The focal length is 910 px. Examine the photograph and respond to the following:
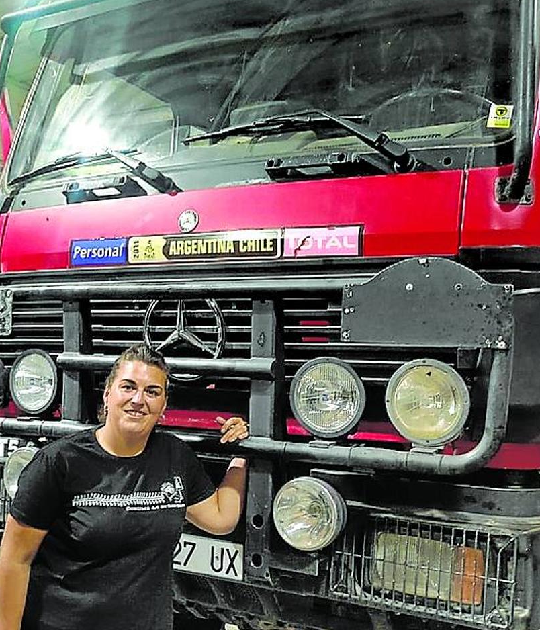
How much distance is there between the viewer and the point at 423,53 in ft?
9.51

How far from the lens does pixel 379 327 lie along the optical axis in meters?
2.36

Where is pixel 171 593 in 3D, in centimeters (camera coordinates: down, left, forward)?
(75, 27, 250)

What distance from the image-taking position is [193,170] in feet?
9.76

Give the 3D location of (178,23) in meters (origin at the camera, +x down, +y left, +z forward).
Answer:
(-1.07, 0.34, 3.31)

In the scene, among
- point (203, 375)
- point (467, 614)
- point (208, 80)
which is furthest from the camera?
point (208, 80)

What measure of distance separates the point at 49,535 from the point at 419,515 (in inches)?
37.5

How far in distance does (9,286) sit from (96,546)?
4.01 ft

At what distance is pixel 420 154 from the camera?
2625 mm

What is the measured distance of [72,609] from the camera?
2341 millimetres

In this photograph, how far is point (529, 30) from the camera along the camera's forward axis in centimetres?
248

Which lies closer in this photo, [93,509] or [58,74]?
[93,509]

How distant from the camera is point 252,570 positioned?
254 centimetres

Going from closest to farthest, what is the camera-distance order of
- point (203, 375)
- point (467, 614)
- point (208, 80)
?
point (467, 614)
point (203, 375)
point (208, 80)

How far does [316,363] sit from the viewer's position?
246 centimetres

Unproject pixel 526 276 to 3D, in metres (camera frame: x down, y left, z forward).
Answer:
(-0.10, -0.67, 2.42)

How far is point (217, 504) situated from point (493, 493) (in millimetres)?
749

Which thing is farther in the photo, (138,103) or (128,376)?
(138,103)

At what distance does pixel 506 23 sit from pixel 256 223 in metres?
0.97

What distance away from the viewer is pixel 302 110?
3.00 meters

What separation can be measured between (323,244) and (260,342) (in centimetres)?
34

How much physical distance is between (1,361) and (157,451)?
0.98 m

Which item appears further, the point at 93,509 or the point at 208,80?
the point at 208,80
